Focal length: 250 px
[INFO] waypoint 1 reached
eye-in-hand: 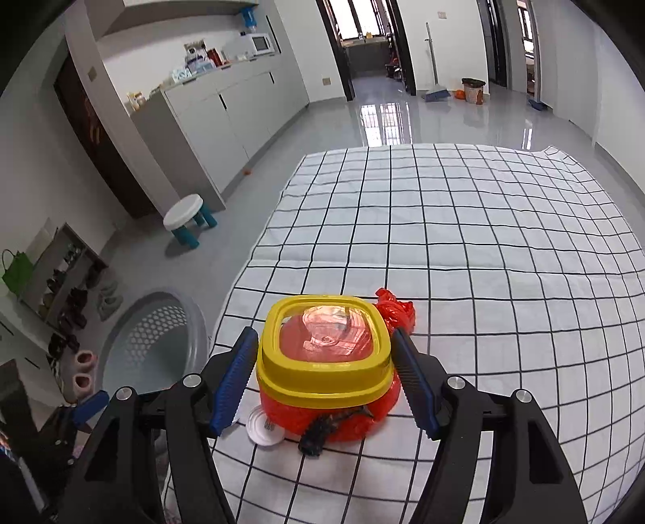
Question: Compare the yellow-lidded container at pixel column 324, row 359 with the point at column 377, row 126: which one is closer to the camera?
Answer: the yellow-lidded container at pixel column 324, row 359

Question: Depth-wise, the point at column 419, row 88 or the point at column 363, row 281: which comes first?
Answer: the point at column 363, row 281

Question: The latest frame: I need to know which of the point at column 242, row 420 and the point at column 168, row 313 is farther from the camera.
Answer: the point at column 168, row 313

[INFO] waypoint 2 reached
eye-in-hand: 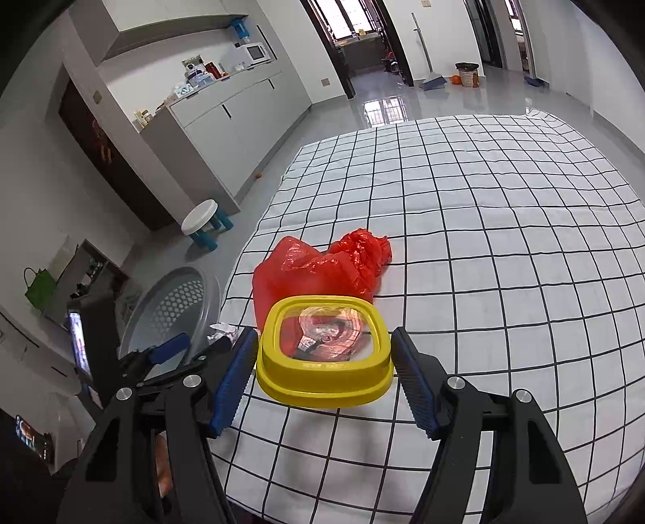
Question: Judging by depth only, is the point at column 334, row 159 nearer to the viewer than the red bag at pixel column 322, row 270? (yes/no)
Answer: no

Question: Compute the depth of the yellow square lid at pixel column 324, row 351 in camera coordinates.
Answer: about 114 mm

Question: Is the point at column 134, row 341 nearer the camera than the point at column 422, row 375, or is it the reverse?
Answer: the point at column 422, row 375

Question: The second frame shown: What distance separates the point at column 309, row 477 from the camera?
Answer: about 153 mm

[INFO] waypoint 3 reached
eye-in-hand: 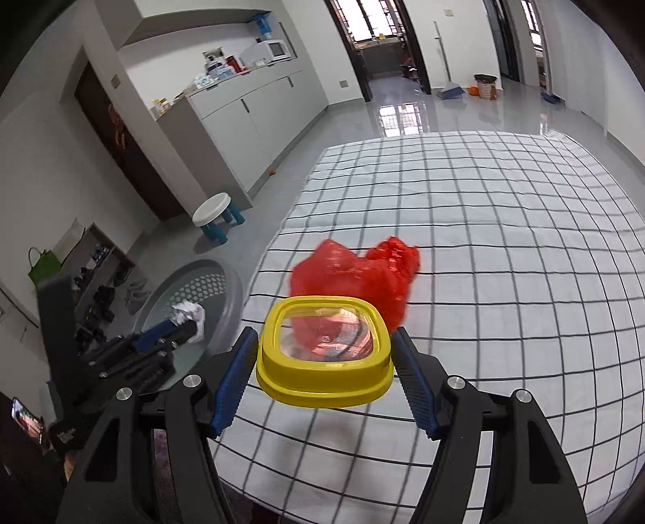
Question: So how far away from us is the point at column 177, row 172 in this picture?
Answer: about 1378 mm

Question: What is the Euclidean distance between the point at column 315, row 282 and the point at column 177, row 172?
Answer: about 1694 mm

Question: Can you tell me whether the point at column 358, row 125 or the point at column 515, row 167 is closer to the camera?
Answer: the point at column 515, row 167

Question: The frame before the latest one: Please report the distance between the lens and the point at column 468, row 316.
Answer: about 189 mm

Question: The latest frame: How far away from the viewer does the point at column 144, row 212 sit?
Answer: about 2072 mm

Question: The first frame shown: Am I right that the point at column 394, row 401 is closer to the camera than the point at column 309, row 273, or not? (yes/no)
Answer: yes

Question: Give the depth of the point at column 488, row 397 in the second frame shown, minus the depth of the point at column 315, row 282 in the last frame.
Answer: -141 mm

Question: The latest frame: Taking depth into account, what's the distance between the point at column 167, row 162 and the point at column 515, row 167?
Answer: about 1816 mm

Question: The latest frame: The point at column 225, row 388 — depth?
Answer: about 74 mm

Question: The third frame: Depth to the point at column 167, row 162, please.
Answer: about 1314 mm

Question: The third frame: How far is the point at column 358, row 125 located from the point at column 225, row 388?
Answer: about 2342 mm

